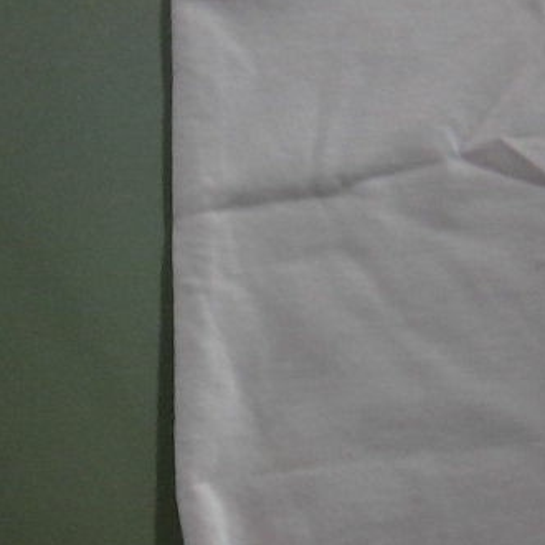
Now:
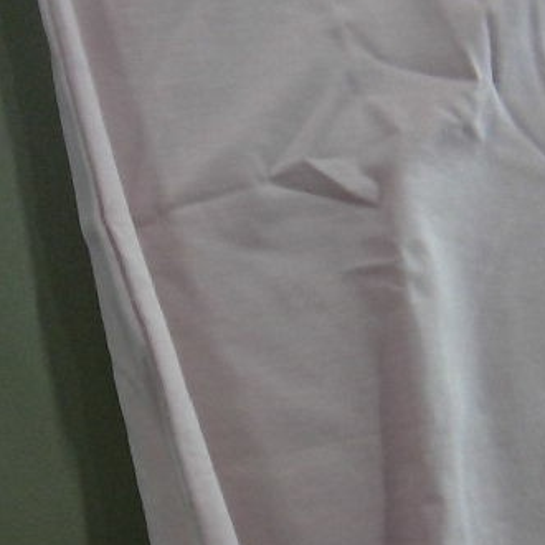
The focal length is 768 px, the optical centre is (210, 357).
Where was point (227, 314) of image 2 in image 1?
[410, 298]
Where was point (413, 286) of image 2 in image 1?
out of view
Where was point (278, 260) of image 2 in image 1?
[467, 242]
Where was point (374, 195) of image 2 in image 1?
out of view
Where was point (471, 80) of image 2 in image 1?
out of view
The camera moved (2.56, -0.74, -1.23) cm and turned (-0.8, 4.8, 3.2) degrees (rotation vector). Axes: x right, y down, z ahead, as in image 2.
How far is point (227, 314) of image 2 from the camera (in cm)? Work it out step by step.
Same point in image 1: (410, 298)
Lens distortion: small
Corrected for the turn = (410, 298) rotated by (0.8, -4.8, -3.2) degrees = (339, 279)
Shift in x = 339 - 227 = 112 px
Pixels from centre = 339 - 210 = 129 px
Depth = (focal length · move right - pixels from centre · move ahead) / shift = (768 · 2.56 - 129 · (-1.23)) / 112 = (1966.08 - (-158.67)) / 112 = 2124.75 / 112 = 19.0 cm
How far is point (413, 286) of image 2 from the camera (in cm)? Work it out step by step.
Same point in image 1: out of view, so can't triangulate
Depth by eye ≈ 19.9 cm
